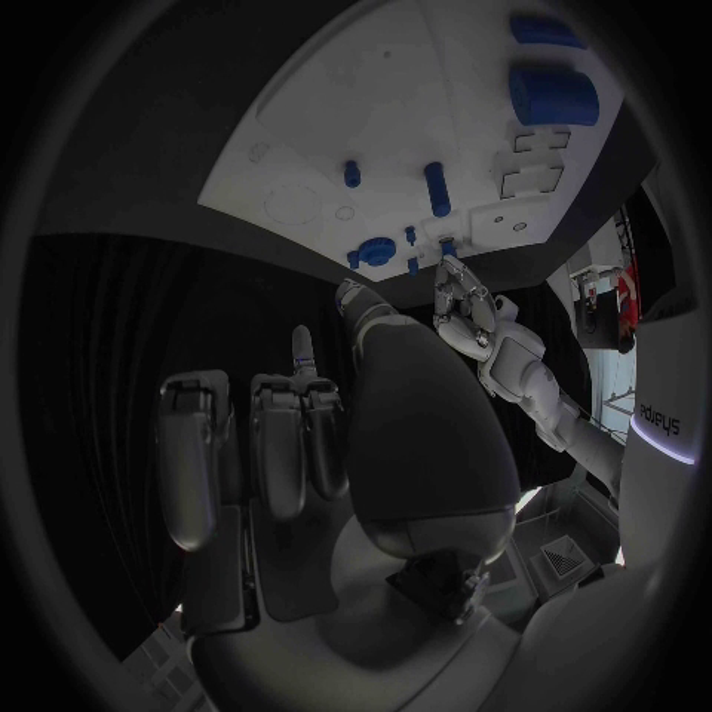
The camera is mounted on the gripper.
**How distant is the board @ (327, 132) from the surface at (424, 230)? Tell me briefly.**
Close to 19.3 centimeters.

**Is the board @ (327, 132) further back in the scene than the surface at (335, 177)?**
no

**The surface at (512, 255) — depth? Tell me briefly.**
The surface at (512, 255) sits about 33.1 centimeters away.

**Find the real distance, not the image one, between the surface at (248, 209) and the surface at (321, 135). Tell me briefly.**
About 11.8 centimeters apart.

**Camera distance of the surface at (424, 211)? Tell me briefly.**
Roughly 21.8 centimeters from the viewpoint.

**What distance is there between the surface at (512, 255) and the surface at (424, 211)? Tell me briefly.**
About 28.5 centimeters apart.

**In this picture, how far from the camera is the surface at (321, 135)? Tell me briefly.**
About 10.6 centimeters from the camera.

